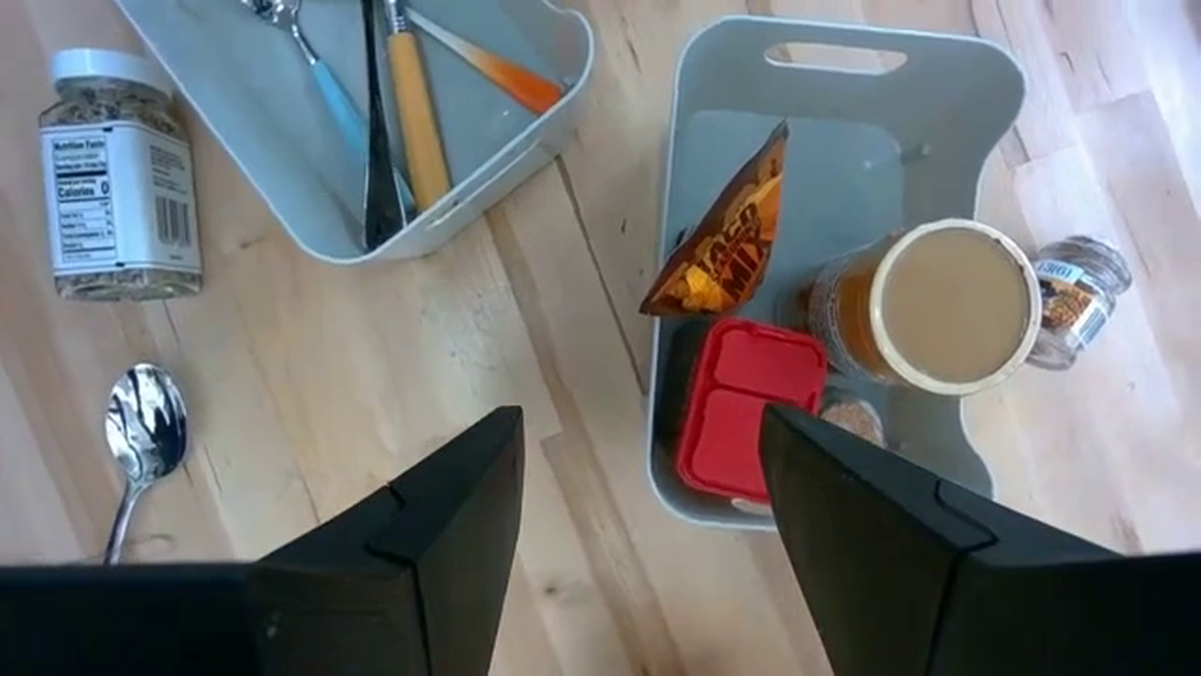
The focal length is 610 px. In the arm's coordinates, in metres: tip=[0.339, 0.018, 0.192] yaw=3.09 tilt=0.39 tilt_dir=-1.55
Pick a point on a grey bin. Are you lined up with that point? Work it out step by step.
Grey bin: at (976, 113)
Going straight down, the gripper lands at: (628, 381)
Gap right in the image ≈ 0.145 m
Gap up in the image ≈ 0.116 m
Image right, in the arm's axes = (cos(yaw), sin(yaw)) = (cos(3.09), sin(3.09)) = (-0.999, 0.052)
Image up, in the arm's axes = (-sin(yaw), cos(yaw)) = (-0.052, -0.999)
Move = gap right · image right + gap up · image up = 0.145 · (-0.999, 0.052) + 0.116 · (-0.052, -0.999) = (-0.151, -0.108) m
Target = tip + move = (0.339, 0.018) + (-0.151, -0.108) = (0.188, -0.090) m
Length of the move = √((-0.151)² + (-0.108)²) = 0.186 m
Lined up (within 0.02 m)? 0.186 ≥ 0.02, so no
